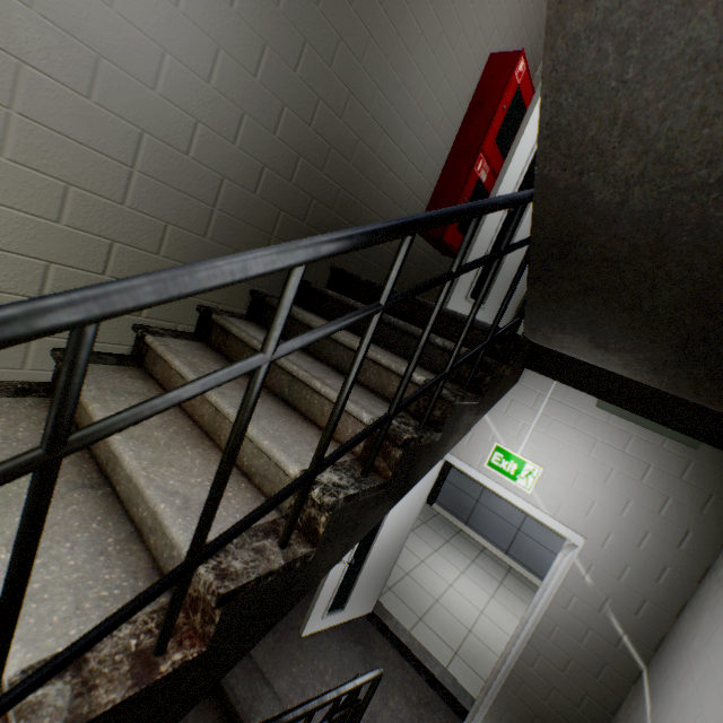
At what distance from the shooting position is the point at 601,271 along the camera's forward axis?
1278 mm

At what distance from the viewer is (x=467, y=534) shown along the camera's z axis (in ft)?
22.5

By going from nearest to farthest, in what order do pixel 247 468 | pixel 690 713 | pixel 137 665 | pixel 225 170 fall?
pixel 137 665 → pixel 247 468 → pixel 225 170 → pixel 690 713

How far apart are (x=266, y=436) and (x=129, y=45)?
5.39 feet

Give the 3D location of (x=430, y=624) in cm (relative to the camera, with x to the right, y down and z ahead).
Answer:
(86, 325, 447)

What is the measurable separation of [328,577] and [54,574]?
10.2ft

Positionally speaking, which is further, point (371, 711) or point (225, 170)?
point (371, 711)

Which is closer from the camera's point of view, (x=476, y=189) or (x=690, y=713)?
(x=690, y=713)

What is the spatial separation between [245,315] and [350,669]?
3.58m

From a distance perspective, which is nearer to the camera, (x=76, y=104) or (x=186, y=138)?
(x=76, y=104)

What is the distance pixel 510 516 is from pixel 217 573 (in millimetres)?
6820

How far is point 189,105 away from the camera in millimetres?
1670

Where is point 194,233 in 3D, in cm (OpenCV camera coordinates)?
(-88, -68, 192)

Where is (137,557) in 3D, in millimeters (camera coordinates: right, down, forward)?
(-641, 560, 1033)

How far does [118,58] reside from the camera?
143 centimetres

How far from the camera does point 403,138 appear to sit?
2.76 m

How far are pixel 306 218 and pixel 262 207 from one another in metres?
0.35

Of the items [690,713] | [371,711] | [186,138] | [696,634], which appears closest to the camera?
[186,138]

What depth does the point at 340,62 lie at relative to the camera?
2133 mm

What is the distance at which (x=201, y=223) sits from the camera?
1.92 m

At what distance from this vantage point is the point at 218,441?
142 cm

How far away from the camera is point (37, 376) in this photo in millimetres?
1663

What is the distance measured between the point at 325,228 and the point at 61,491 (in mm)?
2076
